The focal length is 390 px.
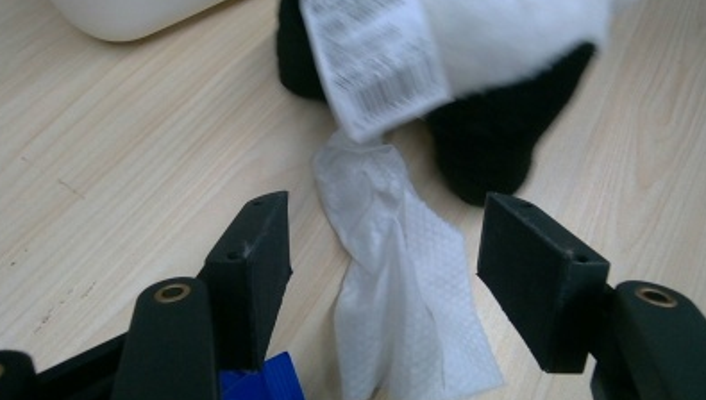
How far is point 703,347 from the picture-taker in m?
0.055

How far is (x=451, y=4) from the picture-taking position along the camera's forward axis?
123 millimetres

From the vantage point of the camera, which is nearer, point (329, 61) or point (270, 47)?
point (329, 61)

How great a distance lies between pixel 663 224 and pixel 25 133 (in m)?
0.352

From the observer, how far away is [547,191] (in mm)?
213

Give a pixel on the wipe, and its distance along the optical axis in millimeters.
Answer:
(403, 293), 179 millimeters

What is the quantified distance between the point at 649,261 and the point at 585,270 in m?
0.172

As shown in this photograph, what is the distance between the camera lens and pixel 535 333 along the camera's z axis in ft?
0.258

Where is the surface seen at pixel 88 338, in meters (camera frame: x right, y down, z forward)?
(-0.118, 0.062, 0.172)

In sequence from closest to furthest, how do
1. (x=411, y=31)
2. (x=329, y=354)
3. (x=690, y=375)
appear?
(x=690, y=375) → (x=411, y=31) → (x=329, y=354)

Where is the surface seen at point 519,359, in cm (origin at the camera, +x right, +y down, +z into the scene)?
(7.6, 7.3, 17.7)

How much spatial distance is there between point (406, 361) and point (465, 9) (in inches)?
5.42

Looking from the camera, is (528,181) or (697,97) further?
(697,97)

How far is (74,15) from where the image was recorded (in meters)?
0.212

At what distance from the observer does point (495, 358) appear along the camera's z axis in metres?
0.177

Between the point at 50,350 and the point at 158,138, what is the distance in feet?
0.369

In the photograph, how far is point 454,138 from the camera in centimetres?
17.3

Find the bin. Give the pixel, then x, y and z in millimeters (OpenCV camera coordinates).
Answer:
[126, 2], at (-124, -108, 208)

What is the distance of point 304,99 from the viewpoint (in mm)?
228
